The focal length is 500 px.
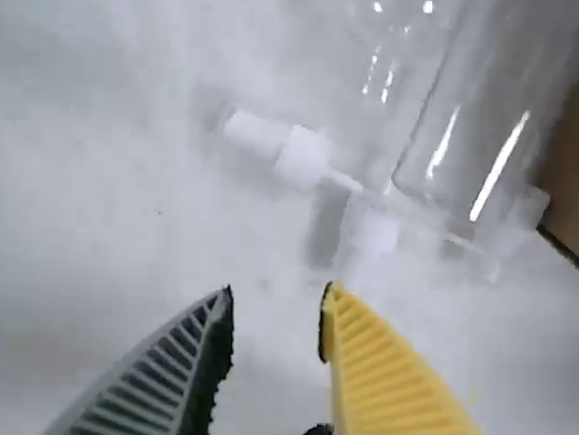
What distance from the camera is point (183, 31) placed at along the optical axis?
185 mm

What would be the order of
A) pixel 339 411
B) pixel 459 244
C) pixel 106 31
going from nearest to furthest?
pixel 339 411 → pixel 106 31 → pixel 459 244

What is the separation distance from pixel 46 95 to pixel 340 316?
144mm

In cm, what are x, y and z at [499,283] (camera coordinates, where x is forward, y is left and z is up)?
(22.6, -9.3, -2.9)

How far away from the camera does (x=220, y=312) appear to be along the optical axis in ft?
0.392

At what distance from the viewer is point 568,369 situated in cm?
24.4

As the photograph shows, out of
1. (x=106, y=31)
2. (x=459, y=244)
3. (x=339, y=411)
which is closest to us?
(x=339, y=411)

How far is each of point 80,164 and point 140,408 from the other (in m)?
0.137

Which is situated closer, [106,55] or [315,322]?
[106,55]

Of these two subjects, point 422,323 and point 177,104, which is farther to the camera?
point 422,323

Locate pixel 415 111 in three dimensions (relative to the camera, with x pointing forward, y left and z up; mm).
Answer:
(198, -49, 41)

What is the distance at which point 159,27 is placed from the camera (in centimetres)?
18.4

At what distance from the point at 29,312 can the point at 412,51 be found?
0.196 meters

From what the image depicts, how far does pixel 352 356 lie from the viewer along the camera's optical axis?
0.353 ft

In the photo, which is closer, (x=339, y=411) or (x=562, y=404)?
(x=339, y=411)

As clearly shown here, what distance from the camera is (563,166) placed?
0.630 ft

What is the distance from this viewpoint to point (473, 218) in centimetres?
21.4

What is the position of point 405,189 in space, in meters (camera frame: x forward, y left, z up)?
(0.209, -0.047, 0.011)

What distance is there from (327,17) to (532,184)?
0.106m

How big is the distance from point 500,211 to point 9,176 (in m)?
0.202

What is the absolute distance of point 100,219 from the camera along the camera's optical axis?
0.683 ft

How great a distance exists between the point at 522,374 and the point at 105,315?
0.198 m

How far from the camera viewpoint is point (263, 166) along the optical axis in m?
0.203
